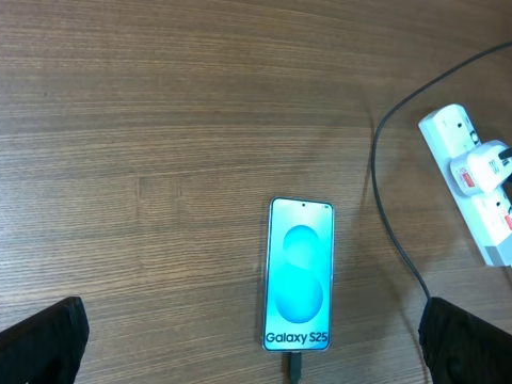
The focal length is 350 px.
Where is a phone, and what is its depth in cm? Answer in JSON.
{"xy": [298, 294], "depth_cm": 33.8}
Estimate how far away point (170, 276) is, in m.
0.31
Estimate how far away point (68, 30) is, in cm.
31.1
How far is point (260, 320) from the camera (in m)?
0.33
